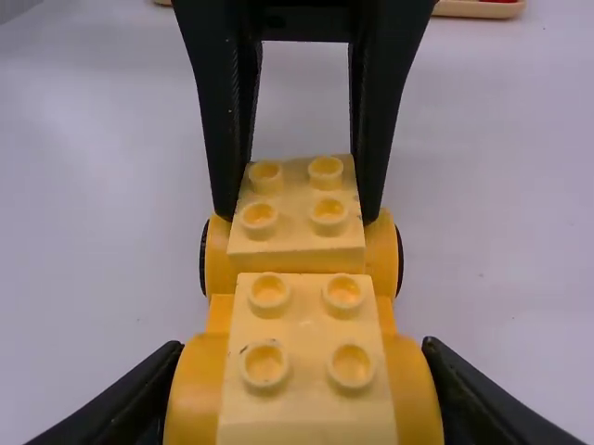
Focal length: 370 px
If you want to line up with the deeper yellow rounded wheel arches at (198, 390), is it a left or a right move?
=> From what I can see, left.
